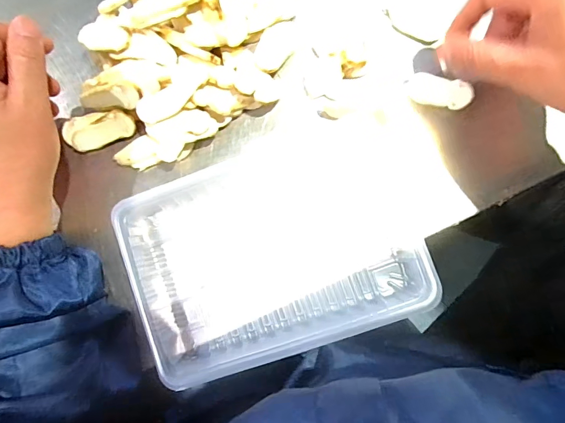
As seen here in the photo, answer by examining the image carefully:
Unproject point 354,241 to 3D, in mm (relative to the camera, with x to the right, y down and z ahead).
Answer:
(55, 23, 304)

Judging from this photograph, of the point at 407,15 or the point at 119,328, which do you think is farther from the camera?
the point at 407,15

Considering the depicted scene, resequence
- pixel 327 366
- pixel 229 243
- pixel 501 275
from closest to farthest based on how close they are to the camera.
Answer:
pixel 327 366 < pixel 229 243 < pixel 501 275

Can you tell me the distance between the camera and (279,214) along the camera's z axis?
1.010ft

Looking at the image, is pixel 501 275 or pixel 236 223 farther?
pixel 501 275

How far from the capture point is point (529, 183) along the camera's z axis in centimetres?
30.5

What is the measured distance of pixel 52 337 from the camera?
0.249m

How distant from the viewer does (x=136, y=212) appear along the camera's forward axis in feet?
0.987

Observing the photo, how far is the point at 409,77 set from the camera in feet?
1.016

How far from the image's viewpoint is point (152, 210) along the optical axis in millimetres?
305

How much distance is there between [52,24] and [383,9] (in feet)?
1.108

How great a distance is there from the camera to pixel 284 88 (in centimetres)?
30.6

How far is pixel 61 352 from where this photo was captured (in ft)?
0.813

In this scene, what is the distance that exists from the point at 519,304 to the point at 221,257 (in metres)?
0.390

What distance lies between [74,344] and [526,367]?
49.1cm

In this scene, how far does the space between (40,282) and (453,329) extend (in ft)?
1.568

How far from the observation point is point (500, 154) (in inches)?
11.82

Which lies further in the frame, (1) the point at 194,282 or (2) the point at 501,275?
(2) the point at 501,275

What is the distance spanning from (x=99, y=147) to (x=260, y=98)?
14.1 cm

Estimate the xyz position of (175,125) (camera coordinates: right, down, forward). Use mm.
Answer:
(-85, -67, 294)

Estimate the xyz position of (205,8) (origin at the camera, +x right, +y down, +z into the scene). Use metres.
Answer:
(-0.059, -0.155, 0.287)

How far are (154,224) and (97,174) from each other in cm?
6.7

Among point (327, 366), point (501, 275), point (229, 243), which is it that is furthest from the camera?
point (501, 275)
